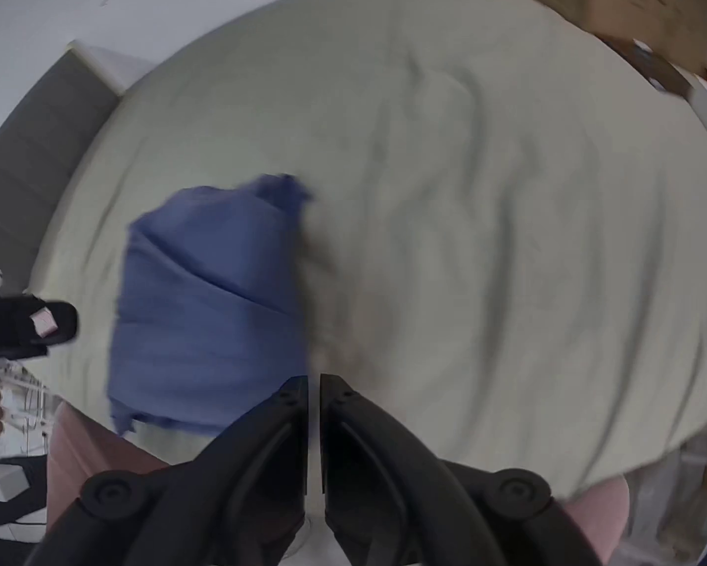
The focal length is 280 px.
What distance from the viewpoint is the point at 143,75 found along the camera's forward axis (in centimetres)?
72.9

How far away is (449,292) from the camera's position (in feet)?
0.649

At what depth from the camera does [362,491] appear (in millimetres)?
68

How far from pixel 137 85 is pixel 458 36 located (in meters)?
1.149

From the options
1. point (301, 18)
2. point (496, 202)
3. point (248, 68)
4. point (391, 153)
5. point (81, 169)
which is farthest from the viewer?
point (81, 169)

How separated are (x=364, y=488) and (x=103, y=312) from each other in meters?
0.407

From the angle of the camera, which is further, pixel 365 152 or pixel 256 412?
pixel 365 152

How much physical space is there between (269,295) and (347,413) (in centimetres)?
13.5

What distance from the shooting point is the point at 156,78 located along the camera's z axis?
0.602 metres

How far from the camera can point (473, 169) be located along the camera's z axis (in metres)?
0.223

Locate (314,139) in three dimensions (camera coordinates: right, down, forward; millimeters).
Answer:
(-39, -157, 279)

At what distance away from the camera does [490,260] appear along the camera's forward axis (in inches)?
7.79

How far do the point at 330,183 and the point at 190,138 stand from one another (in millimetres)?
288

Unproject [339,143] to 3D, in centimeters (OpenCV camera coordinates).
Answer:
(-1.1, -14.4, 26.8)

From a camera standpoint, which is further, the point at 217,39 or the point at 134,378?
the point at 217,39

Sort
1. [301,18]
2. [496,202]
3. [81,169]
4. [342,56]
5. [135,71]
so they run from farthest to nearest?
[135,71] > [81,169] > [301,18] > [342,56] > [496,202]

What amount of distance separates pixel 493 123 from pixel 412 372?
0.245m

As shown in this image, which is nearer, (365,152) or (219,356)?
(219,356)

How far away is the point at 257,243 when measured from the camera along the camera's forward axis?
200mm

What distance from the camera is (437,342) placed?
0.189m

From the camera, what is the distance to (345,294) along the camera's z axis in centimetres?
21.5

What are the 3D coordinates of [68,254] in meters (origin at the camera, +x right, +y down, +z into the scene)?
(-0.594, -0.050, 0.376)
